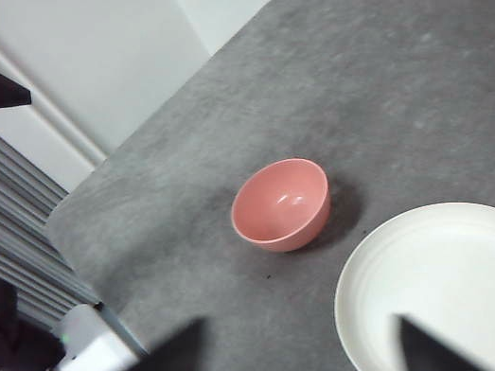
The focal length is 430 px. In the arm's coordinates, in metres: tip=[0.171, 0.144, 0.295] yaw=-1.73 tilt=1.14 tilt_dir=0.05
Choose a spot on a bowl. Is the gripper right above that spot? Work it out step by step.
Bowl: pixel (279, 203)
Spot straight below the gripper: below the picture
Offset right in the picture ≈ -0.137 m
Offset up in the picture ≈ 0.322 m
Picture right, in the arm's axes = (cos(yaw), sin(yaw)) = (cos(-1.73), sin(-1.73)) = (-0.159, -0.987)
Picture up, in the arm's axes = (-sin(yaw), cos(yaw)) = (0.987, -0.159)
Move = offset right * picture right + offset up * picture up = -0.137 * (-0.159, -0.987) + 0.322 * (0.987, -0.159) = (0.340, 0.084) m
Target = tip + move = (0.171, 0.144) + (0.340, 0.084) = (0.511, 0.228) m
Distance to move = sqrt(0.340^2 + 0.084^2) = 0.350 m
Lined up (within 0.02 m)? 0.350 >= 0.02, so no
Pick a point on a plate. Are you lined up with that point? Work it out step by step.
Plate: pixel (457, 298)
Spot straight below the gripper: below the picture
Offset right in the picture ≈ 0.039 m
Offset up in the picture ≈ 0.153 m
Picture right, in the arm's axes = (cos(yaw), sin(yaw)) = (cos(-1.73), sin(-1.73)) = (-0.159, -0.987)
Picture up, in the arm's axes = (-sin(yaw), cos(yaw)) = (0.987, -0.159)
Move = offset right * picture right + offset up * picture up = 0.039 * (-0.159, -0.987) + 0.153 * (0.987, -0.159) = (0.145, -0.063) m
Target = tip + move = (0.171, 0.144) + (0.145, -0.063) = (0.316, 0.081) m
Distance to move = sqrt(0.145^2 + (-0.063)^2) = 0.158 m
Lined up (within 0.02 m)? 0.158 >= 0.02, so no
